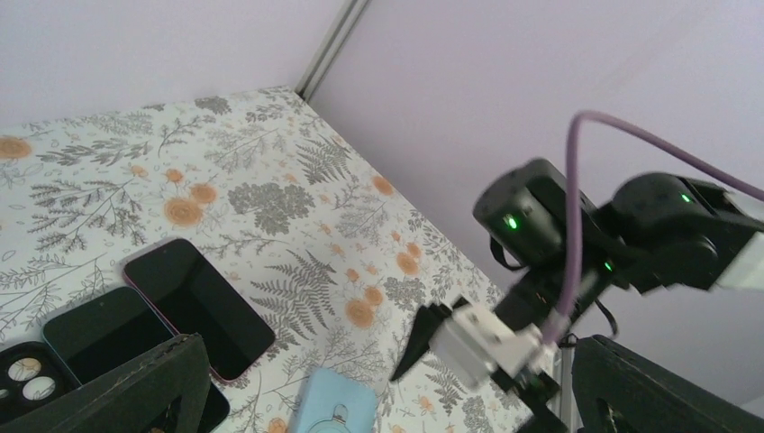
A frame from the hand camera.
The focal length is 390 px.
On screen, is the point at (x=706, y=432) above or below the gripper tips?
below
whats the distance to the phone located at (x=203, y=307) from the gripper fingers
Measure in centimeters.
~32.9 centimeters
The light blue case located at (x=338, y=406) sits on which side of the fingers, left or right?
left
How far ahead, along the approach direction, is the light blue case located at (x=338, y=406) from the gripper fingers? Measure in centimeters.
~19.5 centimeters
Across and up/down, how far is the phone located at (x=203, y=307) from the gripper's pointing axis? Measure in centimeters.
left by 17.7 centimeters, then down by 16.4 centimeters
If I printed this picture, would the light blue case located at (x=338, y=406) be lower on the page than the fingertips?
yes
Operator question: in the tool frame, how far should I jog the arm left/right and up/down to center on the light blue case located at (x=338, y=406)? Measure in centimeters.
left by 4.9 centimeters, then down by 26.1 centimeters
